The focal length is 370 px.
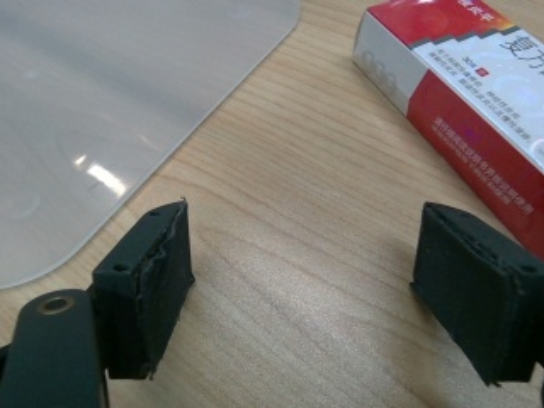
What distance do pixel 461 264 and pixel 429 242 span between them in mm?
12

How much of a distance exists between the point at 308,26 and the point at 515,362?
0.150m

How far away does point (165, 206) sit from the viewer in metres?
0.088

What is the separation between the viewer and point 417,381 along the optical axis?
93 millimetres

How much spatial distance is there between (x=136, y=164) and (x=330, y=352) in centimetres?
8.7

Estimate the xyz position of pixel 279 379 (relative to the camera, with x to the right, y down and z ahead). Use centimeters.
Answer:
(0.2, 4.5, 9.3)

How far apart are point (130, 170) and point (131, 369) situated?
0.076m

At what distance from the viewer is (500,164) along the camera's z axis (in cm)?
10.6

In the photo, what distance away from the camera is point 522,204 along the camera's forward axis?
105 mm

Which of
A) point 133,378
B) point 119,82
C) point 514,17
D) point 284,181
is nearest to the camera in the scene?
point 133,378

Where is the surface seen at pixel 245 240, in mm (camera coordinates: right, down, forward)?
(-8, 11, 113)

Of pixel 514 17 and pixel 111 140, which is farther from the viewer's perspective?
pixel 514 17

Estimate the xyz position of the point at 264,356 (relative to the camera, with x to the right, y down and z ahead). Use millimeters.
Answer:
(-2, 40, 96)

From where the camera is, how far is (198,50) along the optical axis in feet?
0.515

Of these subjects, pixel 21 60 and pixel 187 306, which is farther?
pixel 21 60

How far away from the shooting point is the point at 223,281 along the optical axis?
10.6cm

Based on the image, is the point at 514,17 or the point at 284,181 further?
the point at 514,17

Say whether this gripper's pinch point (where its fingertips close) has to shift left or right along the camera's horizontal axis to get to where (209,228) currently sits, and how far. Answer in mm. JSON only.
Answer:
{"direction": "left", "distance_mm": 28}

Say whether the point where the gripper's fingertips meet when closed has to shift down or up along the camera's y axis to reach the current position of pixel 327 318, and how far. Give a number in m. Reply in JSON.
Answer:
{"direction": "down", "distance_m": 0.025}

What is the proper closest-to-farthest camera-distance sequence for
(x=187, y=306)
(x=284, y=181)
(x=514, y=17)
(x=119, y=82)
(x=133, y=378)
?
1. (x=133, y=378)
2. (x=187, y=306)
3. (x=284, y=181)
4. (x=119, y=82)
5. (x=514, y=17)

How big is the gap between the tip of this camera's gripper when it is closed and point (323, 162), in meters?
0.027

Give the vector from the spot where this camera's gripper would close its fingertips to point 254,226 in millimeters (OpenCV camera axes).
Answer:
(-14, 1, 3)

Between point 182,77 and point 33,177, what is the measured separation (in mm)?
66

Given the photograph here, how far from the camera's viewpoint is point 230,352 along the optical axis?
0.097m

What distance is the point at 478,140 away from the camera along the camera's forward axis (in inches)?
4.36

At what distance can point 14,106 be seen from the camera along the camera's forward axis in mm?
142

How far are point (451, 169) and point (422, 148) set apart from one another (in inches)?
0.47
